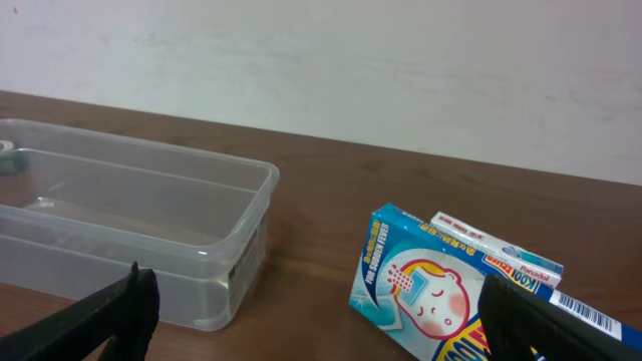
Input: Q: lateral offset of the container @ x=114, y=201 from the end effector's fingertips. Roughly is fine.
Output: Estimate: 23 cm left.
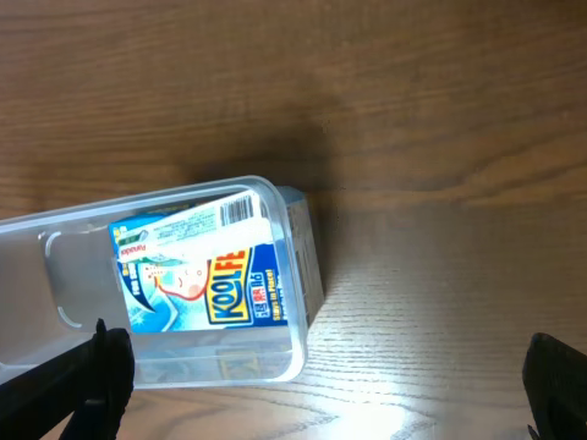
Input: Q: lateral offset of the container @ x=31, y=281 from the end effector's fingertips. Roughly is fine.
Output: Estimate: 32 cm left.
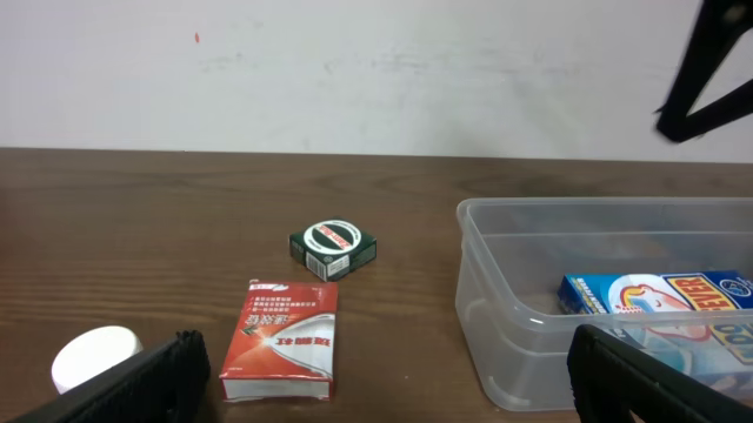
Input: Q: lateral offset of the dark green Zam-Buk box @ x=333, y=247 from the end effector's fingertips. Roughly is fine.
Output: Estimate: 4 cm left.
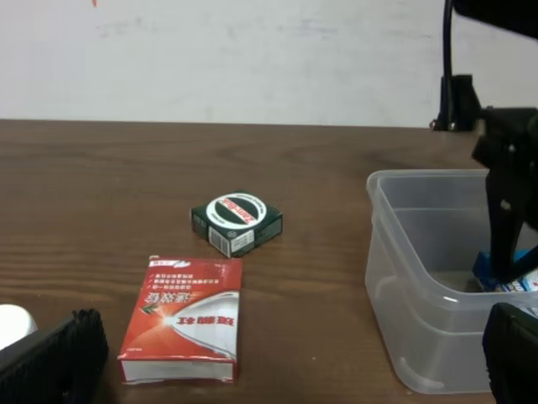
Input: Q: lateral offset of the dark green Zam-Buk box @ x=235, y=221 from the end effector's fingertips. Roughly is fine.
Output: Estimate: 5 cm left.
